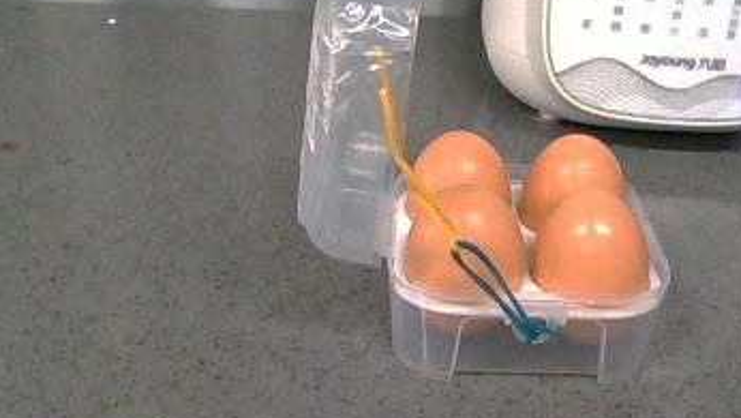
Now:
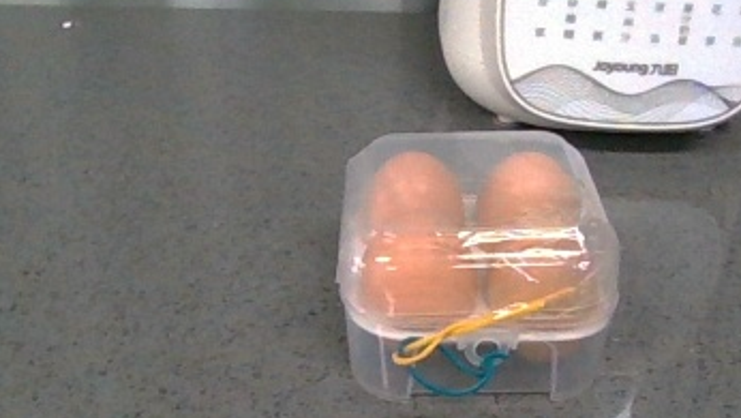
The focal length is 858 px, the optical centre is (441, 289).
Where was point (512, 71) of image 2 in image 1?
[557, 64]
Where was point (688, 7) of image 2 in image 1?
[738, 1]
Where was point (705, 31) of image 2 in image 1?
out of view
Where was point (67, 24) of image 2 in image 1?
[112, 20]
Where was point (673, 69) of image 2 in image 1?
[721, 64]
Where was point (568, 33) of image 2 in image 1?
[615, 25]
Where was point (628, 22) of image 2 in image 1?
[677, 15]
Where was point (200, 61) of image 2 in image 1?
[242, 56]
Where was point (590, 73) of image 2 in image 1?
[636, 67]
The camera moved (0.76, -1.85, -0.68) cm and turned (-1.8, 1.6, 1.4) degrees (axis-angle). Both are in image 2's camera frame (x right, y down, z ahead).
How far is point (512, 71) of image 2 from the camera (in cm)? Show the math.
Match in image 1: (557, 64)
Lens distortion: small
With the camera's turn undone = (557, 64) rotated by (1.8, -1.6, -1.4) degrees = (528, 33)
Parallax in y = 33 − 71 = -38 px
Pixels from centre = 33 − 289 = -256 px
Depth = (focal length × move down − pixels from centre × move ahead) ÷ parallax = (858 × (-1.85) − (-256) × (-0.68)) ÷ (-38) = (-1587.3 − 174.08) ÷ (-38) = -1761.38 ÷ (-38) = 46.4 cm
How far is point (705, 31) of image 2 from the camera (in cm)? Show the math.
Match in image 1: out of view, so can't triangulate
Depth by eye ≈ 44.8 cm
